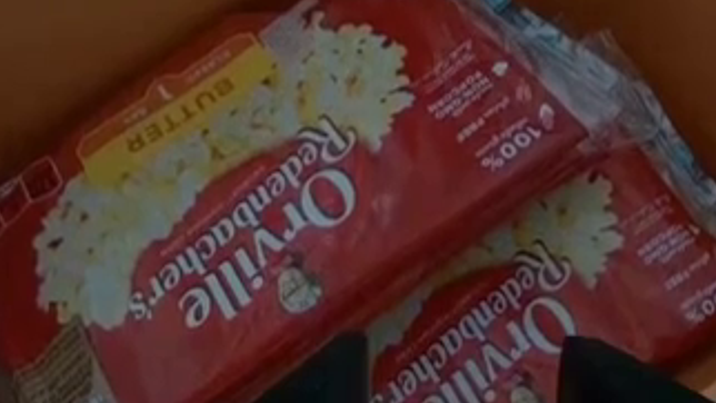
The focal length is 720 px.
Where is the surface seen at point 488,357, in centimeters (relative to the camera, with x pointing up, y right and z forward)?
(-4.6, 3.8, 20.8)

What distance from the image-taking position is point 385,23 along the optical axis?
0.694ft

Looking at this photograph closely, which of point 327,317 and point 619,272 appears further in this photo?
point 619,272

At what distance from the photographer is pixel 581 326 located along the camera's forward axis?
0.687 feet

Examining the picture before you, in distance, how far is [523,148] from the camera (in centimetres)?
19.0

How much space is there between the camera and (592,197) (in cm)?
22.4

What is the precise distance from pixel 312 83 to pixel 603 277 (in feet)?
0.342

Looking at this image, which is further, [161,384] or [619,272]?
[619,272]

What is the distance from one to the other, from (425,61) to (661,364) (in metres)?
0.113

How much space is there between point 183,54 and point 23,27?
4.3cm

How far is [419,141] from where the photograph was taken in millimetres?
196

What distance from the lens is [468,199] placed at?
0.190 m

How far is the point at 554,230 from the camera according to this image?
22.2cm

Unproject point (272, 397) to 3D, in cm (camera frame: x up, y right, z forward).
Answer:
(-2.2, -1.0, 8.2)

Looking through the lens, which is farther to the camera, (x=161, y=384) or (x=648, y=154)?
(x=648, y=154)

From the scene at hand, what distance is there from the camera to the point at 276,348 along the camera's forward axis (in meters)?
0.179

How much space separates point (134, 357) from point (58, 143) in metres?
0.075

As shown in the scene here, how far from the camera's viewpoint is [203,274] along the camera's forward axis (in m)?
0.191

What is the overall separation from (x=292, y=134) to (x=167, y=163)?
0.037 metres

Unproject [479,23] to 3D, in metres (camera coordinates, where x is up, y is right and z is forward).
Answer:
(0.050, 0.035, 0.206)

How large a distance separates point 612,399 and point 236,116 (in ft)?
0.497
